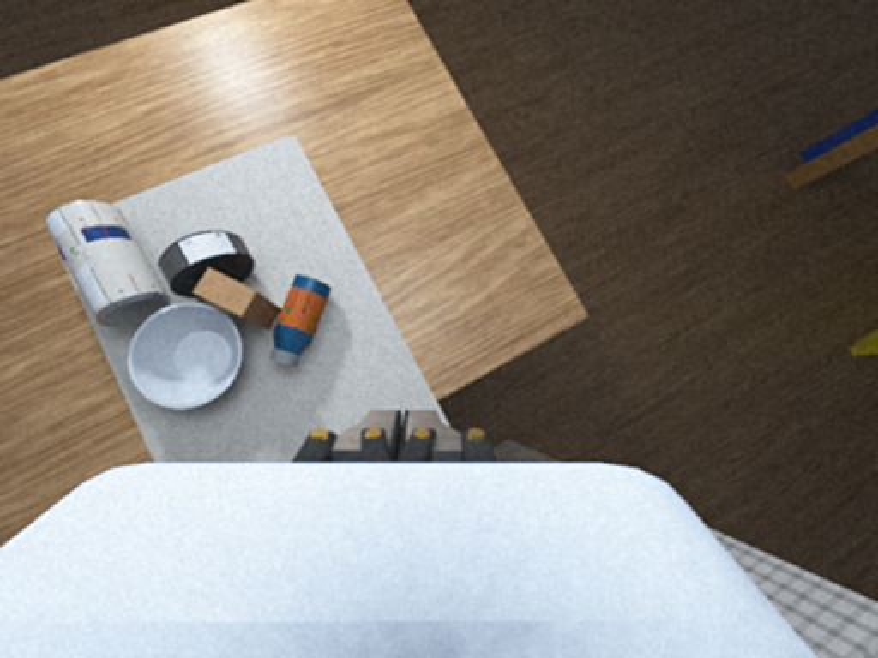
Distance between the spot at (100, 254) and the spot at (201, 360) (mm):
139
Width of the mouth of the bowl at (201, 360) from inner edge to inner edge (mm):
103
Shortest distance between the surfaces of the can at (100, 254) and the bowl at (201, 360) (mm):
11
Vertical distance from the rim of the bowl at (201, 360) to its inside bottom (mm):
35
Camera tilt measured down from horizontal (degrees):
79
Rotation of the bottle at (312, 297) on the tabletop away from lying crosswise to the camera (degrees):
73
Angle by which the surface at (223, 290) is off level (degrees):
0
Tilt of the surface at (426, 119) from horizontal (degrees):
0
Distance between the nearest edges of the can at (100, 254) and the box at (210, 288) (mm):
54
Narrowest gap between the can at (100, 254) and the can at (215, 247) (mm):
13
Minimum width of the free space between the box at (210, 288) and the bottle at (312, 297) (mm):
8
